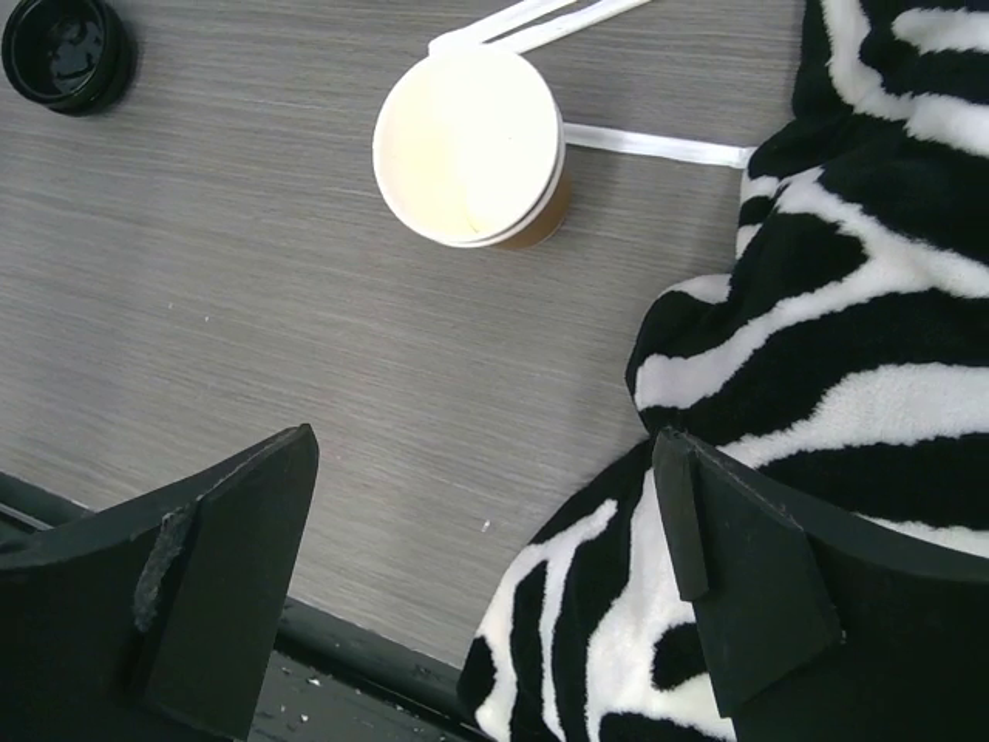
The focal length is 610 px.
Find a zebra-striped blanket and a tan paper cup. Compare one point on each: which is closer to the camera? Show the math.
Zebra-striped blanket: pixel (829, 362), depth ~ 20.1 cm
Tan paper cup: pixel (469, 132), depth ~ 26.7 cm
Comparison: 20.1 < 26.7
Closer to the camera: zebra-striped blanket
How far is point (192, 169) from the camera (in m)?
0.44
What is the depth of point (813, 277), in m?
0.21
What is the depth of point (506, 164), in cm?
26.3
